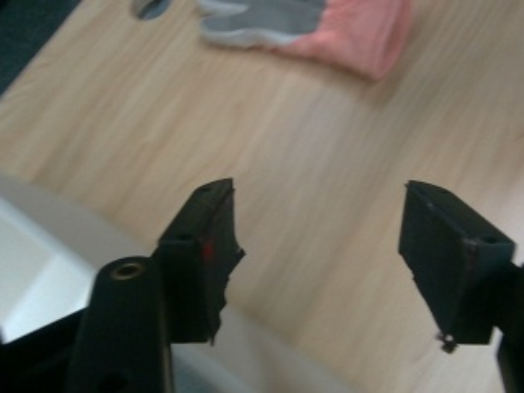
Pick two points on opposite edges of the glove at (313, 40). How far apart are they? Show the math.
Real span ≈ 18.4 cm
Edge pixels: (207, 40), (405, 40)
Apparent span = 405 − 207 = 198 px
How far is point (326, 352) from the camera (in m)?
0.250
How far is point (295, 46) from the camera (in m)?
0.311
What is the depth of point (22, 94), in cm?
38.2
